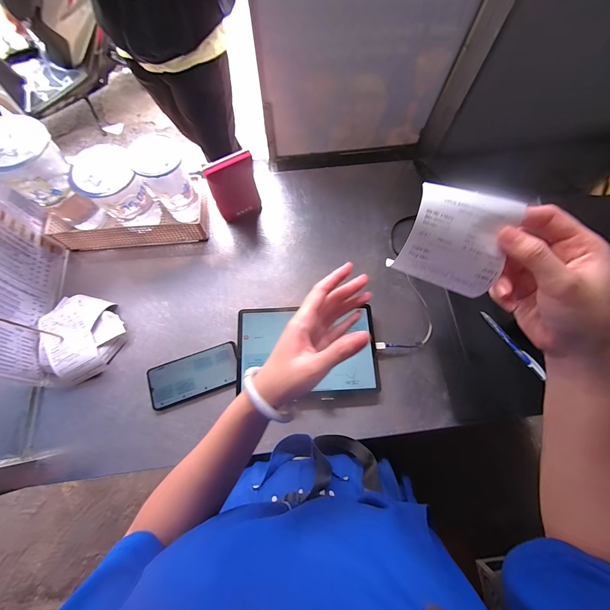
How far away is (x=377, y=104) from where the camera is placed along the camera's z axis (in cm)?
64.6

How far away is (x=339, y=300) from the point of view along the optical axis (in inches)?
11.65

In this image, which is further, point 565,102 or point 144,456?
point 565,102

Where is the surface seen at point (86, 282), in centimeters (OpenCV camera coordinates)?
(-48.7, -5.0, 63.3)

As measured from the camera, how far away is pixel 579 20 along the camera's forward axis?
27.38 inches

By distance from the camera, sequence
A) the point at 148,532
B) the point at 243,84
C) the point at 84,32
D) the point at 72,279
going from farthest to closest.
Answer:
the point at 84,32
the point at 243,84
the point at 72,279
the point at 148,532

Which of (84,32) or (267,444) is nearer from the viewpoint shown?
(267,444)

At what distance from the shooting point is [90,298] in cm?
55.3

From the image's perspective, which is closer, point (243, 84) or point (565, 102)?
point (565, 102)

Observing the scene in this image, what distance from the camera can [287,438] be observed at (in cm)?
47.9

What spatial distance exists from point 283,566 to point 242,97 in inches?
53.69

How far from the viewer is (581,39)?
2.332 feet

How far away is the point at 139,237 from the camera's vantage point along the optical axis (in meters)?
0.610

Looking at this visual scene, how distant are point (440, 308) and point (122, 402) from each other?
2.022ft

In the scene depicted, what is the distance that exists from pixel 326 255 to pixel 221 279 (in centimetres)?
23.0

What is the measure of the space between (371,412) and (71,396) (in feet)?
1.781

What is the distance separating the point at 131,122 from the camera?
6.254 ft

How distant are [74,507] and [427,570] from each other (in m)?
1.565

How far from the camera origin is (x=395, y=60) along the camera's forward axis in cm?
56.6

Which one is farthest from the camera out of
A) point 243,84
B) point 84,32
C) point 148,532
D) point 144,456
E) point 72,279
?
point 84,32

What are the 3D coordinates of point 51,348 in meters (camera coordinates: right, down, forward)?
(-0.450, 0.077, 0.505)

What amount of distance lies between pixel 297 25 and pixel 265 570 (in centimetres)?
74.2

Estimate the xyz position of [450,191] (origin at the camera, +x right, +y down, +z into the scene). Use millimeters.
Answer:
(110, -85, 215)
